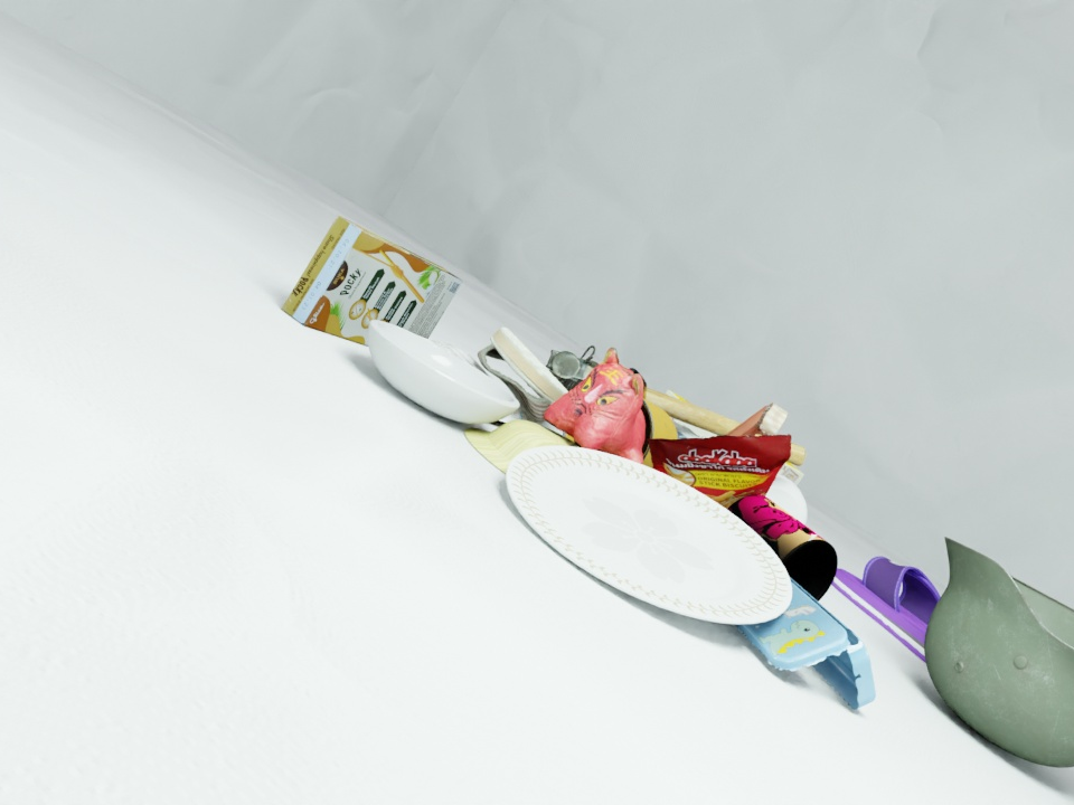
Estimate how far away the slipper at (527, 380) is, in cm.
112.5
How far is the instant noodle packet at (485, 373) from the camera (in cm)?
106.4
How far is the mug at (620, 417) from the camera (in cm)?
110.0
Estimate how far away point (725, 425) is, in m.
1.35
